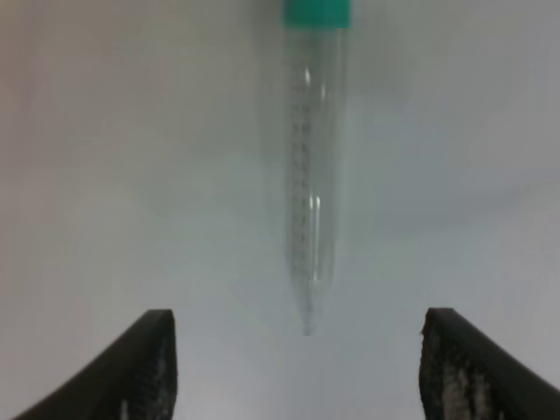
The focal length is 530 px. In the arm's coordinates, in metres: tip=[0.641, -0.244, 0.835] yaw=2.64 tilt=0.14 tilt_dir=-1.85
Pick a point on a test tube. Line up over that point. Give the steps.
Test tube: pixel (311, 175)
Where the gripper would land: (288, 229)
Gap right in the image ≈ 0.009 m
Gap up in the image ≈ 0.022 m
Image right, in the arm's axes = (cos(yaw), sin(yaw)) = (cos(2.64), sin(2.64)) = (-0.877, 0.481)
Image up, in the arm's axes = (-sin(yaw), cos(yaw)) = (-0.481, -0.877)
Move = gap right · image right + gap up · image up = 0.009 · (-0.877, 0.481) + 0.022 · (-0.481, -0.877) = (-0.018, -0.015) m
Goal = tip + move = (0.641, -0.244) + (-0.018, -0.015) = (0.623, -0.259) m
Length of the move = √((-0.018)² + (-0.015)²) = 0.023 m
Lined up before moving (within 0.02 m)? 0.023 ≥ 0.02, so no
